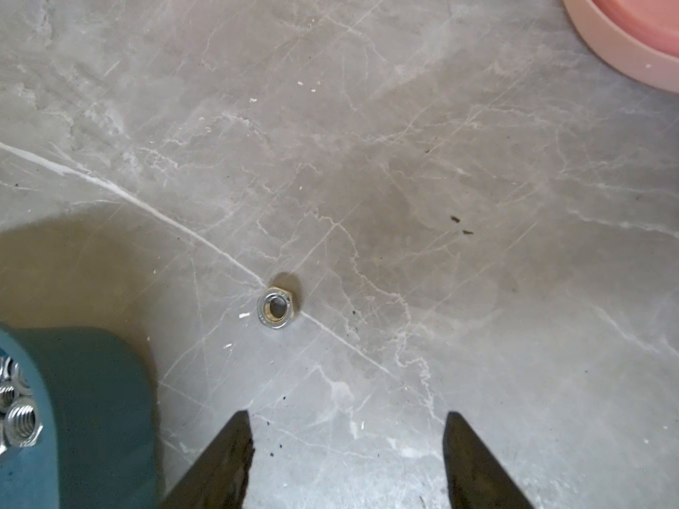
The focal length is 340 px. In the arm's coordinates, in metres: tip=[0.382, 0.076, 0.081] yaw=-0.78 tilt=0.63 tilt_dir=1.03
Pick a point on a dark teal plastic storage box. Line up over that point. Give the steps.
Dark teal plastic storage box: at (78, 484)
Where the gripper would land: (365, 368)
Offset right in the image ≈ -0.106 m
Offset up in the image ≈ -0.034 m
Image right, in the arm's axes = (cos(yaw), sin(yaw)) = (cos(-0.78), sin(-0.78)) = (0.711, -0.703)
Image up, in the arm's axes = (-sin(yaw), cos(yaw)) = (0.703, 0.711)
Move = offset right × image right + offset up × image up = -0.106 × (0.711, -0.703) + (-0.034) × (0.703, 0.711) = (-0.099, 0.050) m
Target = tip + move = (0.382, 0.076) + (-0.099, 0.050) = (0.283, 0.126) m
Distance to move = √((-0.099)² + 0.050²) = 0.111 m
Lined up already (within 0.02 m)? 0.111 ≥ 0.02, so no
